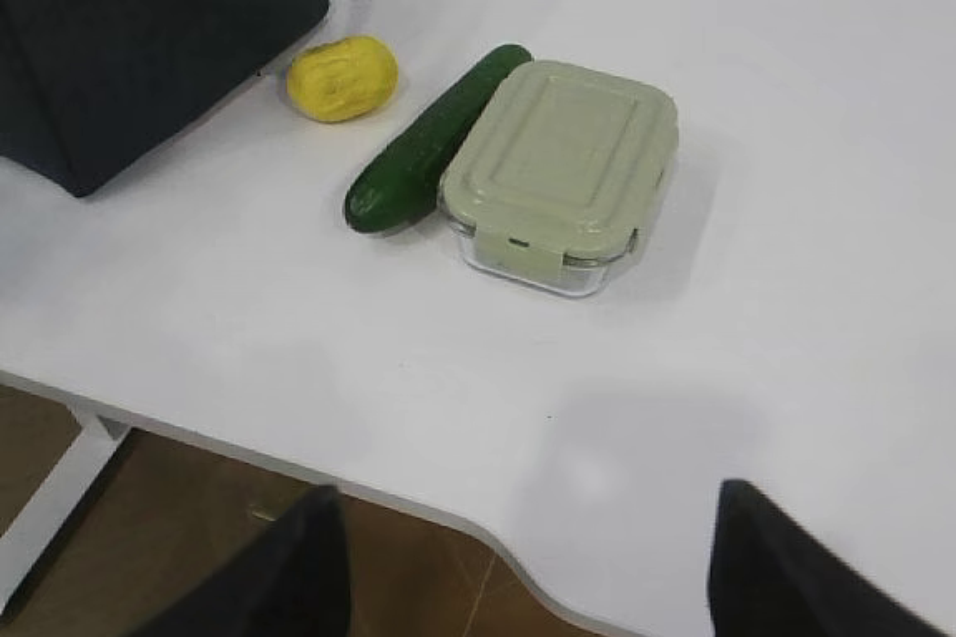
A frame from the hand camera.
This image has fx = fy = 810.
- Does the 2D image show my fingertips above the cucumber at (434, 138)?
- No.
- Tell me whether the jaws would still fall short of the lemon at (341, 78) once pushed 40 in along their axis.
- no
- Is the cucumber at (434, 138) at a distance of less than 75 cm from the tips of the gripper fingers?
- yes
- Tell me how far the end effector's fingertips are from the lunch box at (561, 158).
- About 32.6 cm from the lunch box at (561, 158).
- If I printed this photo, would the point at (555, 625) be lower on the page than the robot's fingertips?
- Yes.
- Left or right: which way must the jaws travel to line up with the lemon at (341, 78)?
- Pretty sure it's left.
